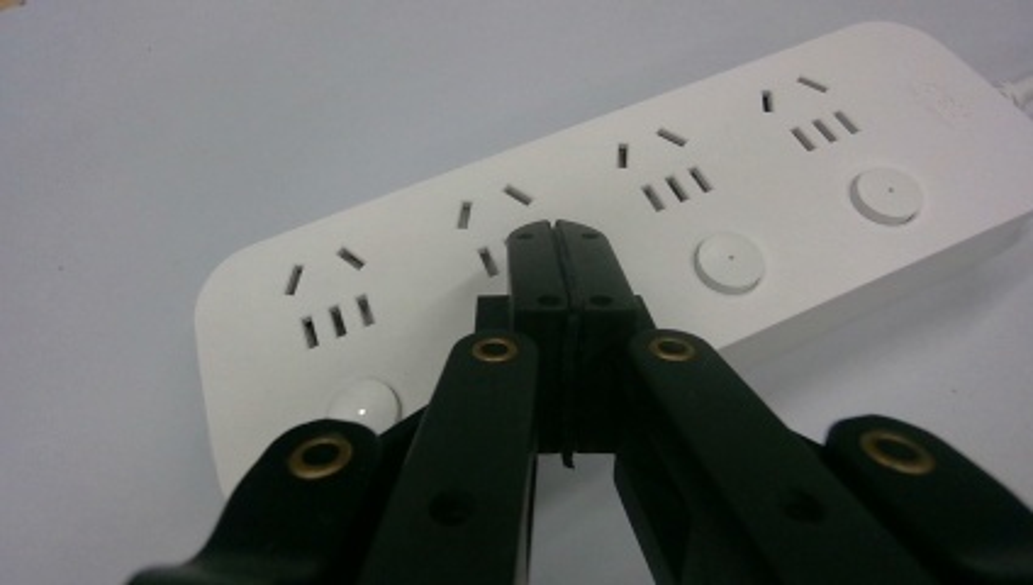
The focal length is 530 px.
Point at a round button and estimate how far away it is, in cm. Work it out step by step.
Location: (729, 262)
Edges: (695, 264), (763, 264)
Size in the image = 763 − 695 = 68 px
True size ≈ 1.5 cm
Depth = focal length × true size / size in the image = 530 × 1.5 / 68 = 11.7 cm
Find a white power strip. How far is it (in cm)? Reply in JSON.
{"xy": [790, 188], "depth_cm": 12.6}
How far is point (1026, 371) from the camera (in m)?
0.133
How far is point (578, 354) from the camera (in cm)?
8.2
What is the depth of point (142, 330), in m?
0.155
